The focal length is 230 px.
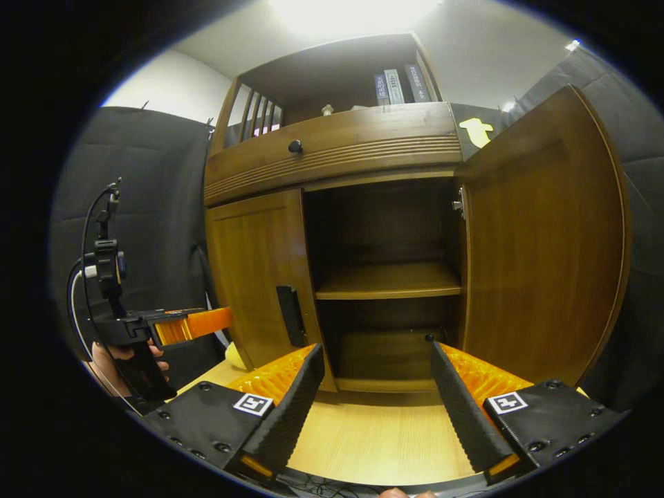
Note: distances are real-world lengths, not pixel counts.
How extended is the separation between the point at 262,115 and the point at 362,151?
588mm

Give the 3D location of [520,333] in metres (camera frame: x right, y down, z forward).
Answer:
(0.157, 0.084, 0.125)

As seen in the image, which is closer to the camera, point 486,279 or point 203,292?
point 486,279

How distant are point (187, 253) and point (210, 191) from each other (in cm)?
66.2

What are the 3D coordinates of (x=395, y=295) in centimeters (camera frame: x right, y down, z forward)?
(10.4, 8.9, 35.1)

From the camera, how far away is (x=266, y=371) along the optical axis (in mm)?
105

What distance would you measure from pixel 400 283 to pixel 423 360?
0.31 m

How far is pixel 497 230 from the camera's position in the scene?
174 millimetres

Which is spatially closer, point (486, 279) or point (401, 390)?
point (486, 279)

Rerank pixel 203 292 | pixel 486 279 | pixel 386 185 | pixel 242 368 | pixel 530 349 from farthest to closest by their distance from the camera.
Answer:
pixel 203 292, pixel 242 368, pixel 386 185, pixel 486 279, pixel 530 349

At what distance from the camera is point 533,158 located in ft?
0.30

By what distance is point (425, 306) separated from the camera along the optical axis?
69.6cm

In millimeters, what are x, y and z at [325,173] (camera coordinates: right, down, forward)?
(-15, -144, 358)

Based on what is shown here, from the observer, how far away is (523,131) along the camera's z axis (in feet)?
0.30

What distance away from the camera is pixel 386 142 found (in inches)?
12.42

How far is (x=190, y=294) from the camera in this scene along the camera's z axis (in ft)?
2.94

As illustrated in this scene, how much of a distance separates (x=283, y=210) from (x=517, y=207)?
1.188 ft

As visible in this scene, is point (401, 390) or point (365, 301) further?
point (365, 301)

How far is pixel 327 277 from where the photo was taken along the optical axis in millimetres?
533

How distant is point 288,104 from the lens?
73.0 centimetres

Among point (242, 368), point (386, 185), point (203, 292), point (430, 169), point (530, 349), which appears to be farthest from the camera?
point (203, 292)

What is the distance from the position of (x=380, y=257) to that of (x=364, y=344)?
13.09 inches

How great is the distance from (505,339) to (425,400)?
0.45 metres
